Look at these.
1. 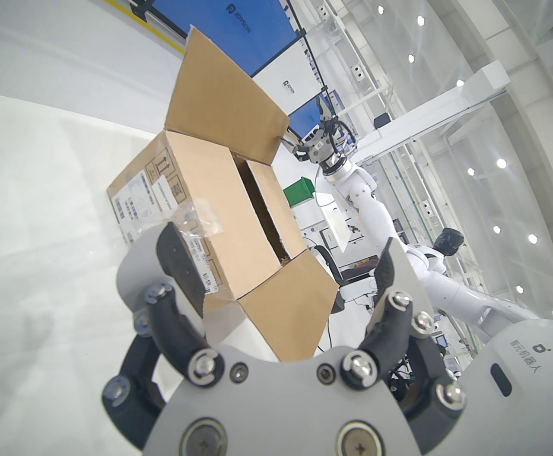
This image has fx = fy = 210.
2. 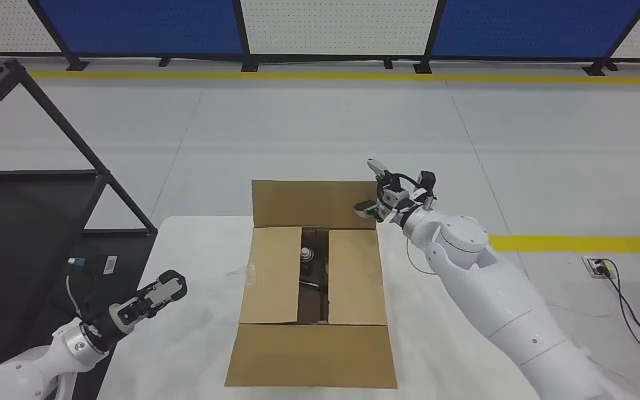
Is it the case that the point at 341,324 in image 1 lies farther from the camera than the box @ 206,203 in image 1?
yep
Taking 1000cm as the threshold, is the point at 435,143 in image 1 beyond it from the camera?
nope
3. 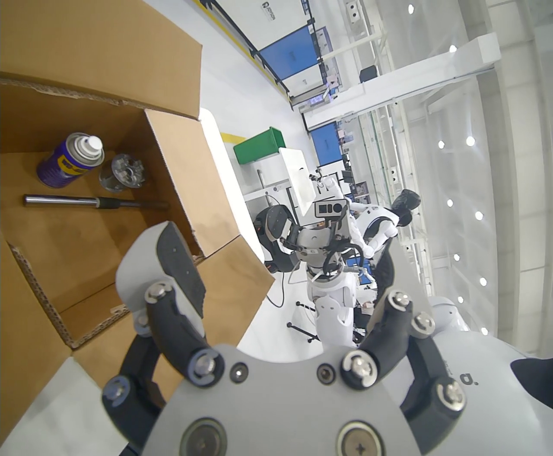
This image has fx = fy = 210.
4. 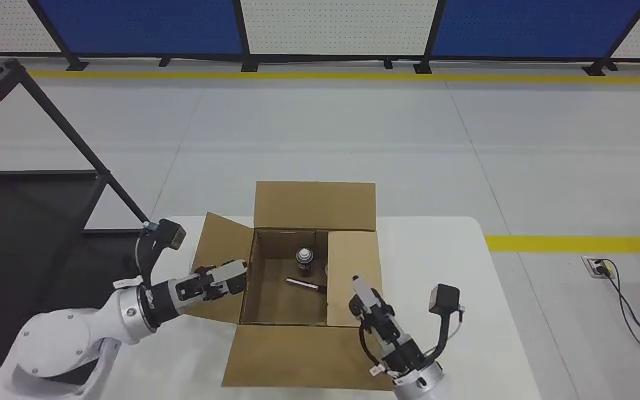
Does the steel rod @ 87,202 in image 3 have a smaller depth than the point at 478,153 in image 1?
yep
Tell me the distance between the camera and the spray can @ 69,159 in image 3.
approximately 23cm
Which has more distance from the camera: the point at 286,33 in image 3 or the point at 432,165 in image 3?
the point at 432,165 in image 3
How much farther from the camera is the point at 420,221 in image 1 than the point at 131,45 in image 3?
559cm
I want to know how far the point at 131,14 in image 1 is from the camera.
approximately 151cm
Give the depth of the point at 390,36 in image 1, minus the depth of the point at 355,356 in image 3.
472cm
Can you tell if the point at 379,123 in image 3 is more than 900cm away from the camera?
nope
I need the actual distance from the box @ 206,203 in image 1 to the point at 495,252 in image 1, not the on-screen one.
approximately 734cm
